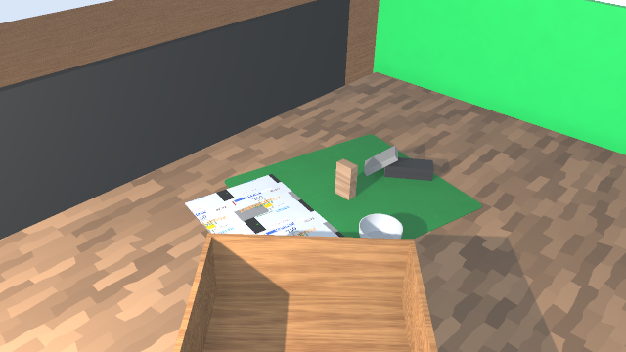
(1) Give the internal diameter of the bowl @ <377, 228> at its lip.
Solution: 8 centimetres.
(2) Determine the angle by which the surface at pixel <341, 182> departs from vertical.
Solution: 0 degrees.
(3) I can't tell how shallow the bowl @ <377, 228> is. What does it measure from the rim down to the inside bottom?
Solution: 3 centimetres.
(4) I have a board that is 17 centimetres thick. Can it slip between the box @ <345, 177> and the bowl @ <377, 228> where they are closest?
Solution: No.
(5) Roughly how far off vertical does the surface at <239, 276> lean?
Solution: 0 degrees.
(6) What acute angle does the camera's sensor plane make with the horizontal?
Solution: 58 degrees.
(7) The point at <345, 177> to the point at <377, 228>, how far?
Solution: 14 centimetres.
